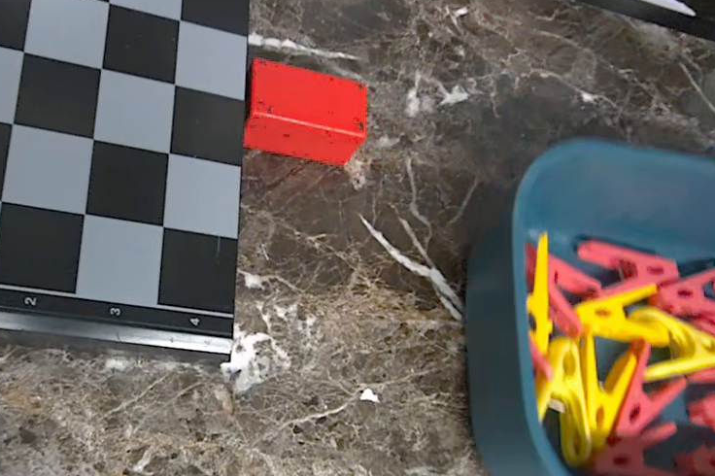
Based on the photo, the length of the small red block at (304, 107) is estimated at 58 millimeters.
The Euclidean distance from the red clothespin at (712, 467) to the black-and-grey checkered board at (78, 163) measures 335 millimeters.
